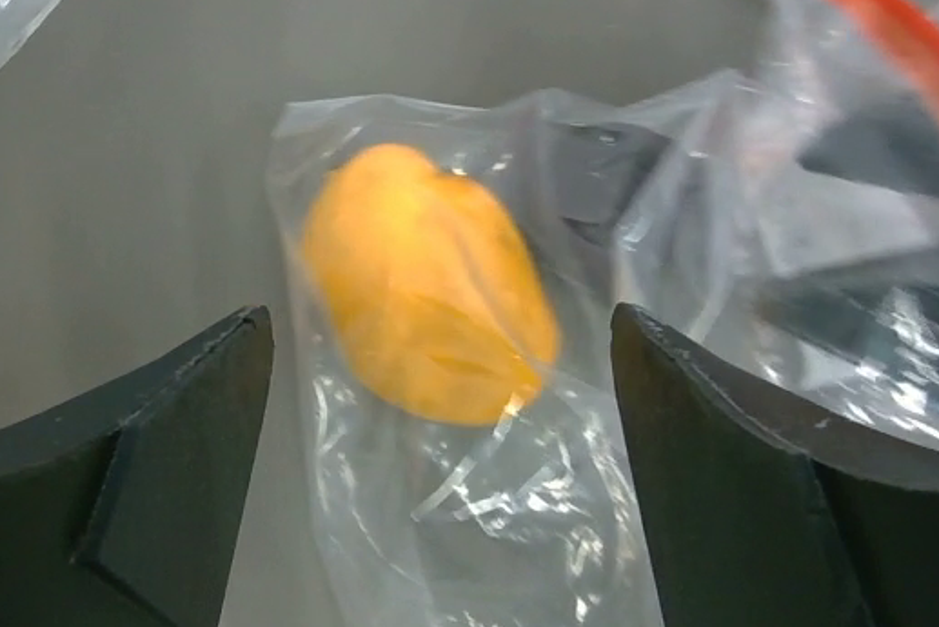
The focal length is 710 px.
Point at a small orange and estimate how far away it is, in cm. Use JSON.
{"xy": [418, 262], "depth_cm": 20.0}
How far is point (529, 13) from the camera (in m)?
0.29
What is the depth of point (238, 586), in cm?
21.9
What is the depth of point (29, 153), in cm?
23.3
